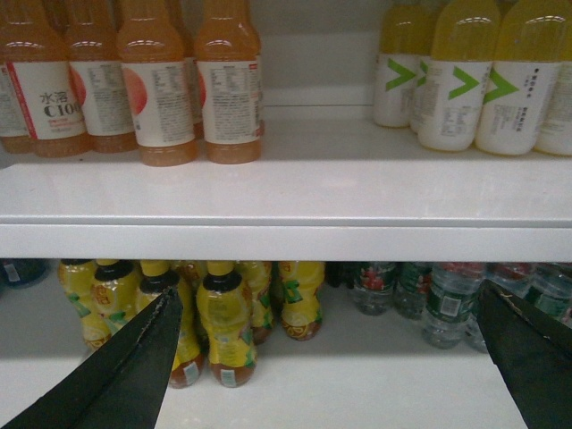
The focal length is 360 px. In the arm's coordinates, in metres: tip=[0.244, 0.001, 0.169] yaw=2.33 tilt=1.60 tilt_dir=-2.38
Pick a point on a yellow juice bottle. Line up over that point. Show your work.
Yellow juice bottle: pixel (533, 31)
Spot straight below the gripper: below the picture
Offset right in the picture ≈ 0.232 m
Offset up in the picture ≈ 0.327 m
Picture right, in the arm's axes = (cos(yaw), sin(yaw)) = (cos(2.33), sin(2.33)) = (-0.688, 0.725)
Picture up, in the arm's axes = (-sin(yaw), cos(yaw)) = (-0.725, -0.688)
Move = offset right × picture right + offset up × picture up = 0.232 × (-0.688, 0.725) + 0.327 × (-0.725, -0.688) = (-0.397, -0.057) m
Goal = tip + move = (0.244, 0.001) + (-0.397, -0.057) = (-0.153, -0.056) m
Length of the move = √((-0.397)² + (-0.057)²) = 0.401 m
Lined up before moving (within 0.02 m)? 0.401 ≥ 0.02, so no
